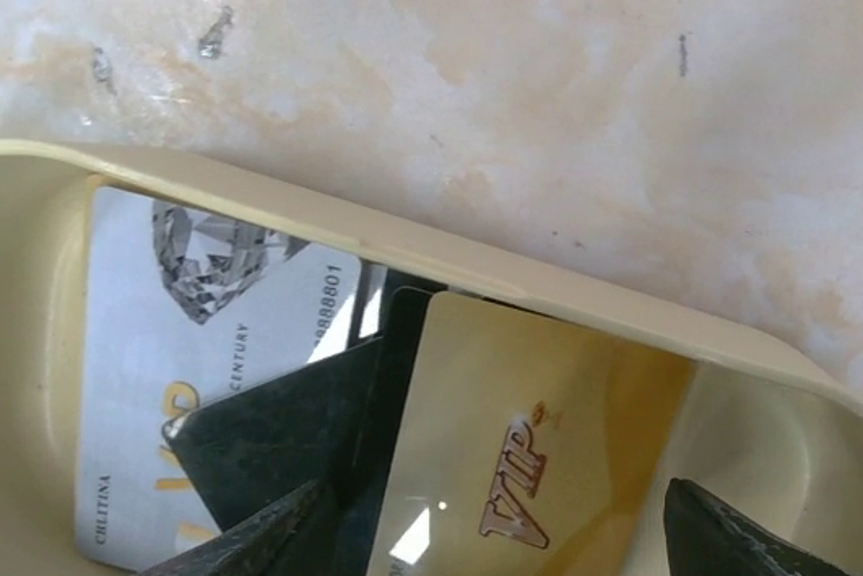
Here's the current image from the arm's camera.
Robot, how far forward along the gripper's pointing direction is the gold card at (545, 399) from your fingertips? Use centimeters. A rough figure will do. Ignoring sideways offset, the gold card at (545, 399) is ahead of the fingertips along the gripper's axis by 1 cm.
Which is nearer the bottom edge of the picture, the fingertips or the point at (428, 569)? The point at (428, 569) is nearer the bottom of the picture than the fingertips.
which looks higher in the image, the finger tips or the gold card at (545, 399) In the image, the gold card at (545, 399) appears higher than the finger tips.
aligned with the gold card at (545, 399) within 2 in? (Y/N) Y
